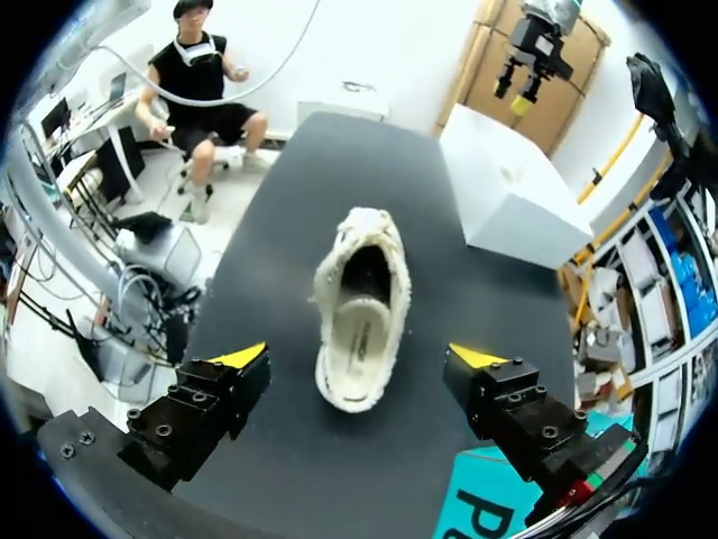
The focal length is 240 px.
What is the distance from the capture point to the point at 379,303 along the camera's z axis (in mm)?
237

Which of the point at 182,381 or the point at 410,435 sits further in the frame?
the point at 410,435

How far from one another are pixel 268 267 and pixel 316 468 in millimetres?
266

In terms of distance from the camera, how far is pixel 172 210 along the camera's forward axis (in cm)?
116.9

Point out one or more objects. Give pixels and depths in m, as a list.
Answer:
- insole (353, 344): 0.257 m

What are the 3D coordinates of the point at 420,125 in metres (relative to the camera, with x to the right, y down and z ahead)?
(0.380, -0.891, 1.282)

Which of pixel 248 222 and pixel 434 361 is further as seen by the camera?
pixel 248 222

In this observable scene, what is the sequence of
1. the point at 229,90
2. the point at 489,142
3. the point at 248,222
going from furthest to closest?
the point at 229,90 > the point at 489,142 > the point at 248,222

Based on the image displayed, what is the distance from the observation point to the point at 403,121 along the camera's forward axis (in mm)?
1289

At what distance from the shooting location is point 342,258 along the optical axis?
9.25 inches

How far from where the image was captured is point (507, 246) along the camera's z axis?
39.3 centimetres

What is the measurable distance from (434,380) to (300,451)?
0.617 ft

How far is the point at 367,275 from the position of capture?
0.857 feet

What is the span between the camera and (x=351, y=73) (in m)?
1.064

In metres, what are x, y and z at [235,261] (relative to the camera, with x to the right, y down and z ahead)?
(-0.177, -0.008, 0.306)

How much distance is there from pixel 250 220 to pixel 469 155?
0.436 metres

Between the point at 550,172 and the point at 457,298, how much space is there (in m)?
0.502

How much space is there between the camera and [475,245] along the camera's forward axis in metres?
0.405
